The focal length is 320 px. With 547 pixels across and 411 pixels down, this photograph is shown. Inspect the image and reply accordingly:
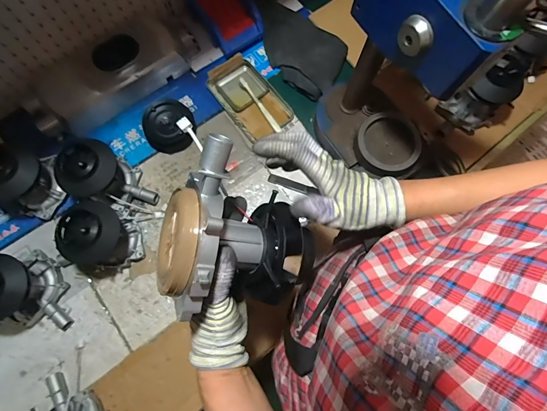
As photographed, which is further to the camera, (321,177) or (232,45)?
(232,45)

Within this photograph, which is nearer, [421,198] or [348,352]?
[348,352]

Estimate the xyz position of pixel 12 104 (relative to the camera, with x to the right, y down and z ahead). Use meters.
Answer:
(-0.566, -0.218, 0.701)

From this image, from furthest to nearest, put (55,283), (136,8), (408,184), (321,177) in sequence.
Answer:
(136,8) > (55,283) > (408,184) > (321,177)

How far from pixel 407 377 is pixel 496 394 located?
4.2 cm

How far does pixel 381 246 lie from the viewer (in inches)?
10.84

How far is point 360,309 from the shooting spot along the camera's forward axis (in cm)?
23.4

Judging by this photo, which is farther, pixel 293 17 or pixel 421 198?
pixel 293 17

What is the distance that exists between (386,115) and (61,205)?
2.288ft

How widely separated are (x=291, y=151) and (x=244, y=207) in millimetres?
80

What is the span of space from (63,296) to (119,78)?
1.509 ft

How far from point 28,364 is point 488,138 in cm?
106.9

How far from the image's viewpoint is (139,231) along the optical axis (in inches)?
25.72

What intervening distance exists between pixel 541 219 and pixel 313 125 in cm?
58.2

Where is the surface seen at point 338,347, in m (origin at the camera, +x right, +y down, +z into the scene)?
(0.043, 0.093, 0.213)

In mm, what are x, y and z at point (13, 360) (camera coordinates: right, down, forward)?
(-485, 289, 603)

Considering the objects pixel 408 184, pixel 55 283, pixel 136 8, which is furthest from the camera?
pixel 136 8

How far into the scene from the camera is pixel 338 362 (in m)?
0.204

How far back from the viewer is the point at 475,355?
0.163 metres

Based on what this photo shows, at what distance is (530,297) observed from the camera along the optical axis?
0.163 meters

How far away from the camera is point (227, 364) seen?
12.32 inches

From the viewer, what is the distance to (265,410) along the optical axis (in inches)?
12.82

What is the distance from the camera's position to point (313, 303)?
0.378 metres
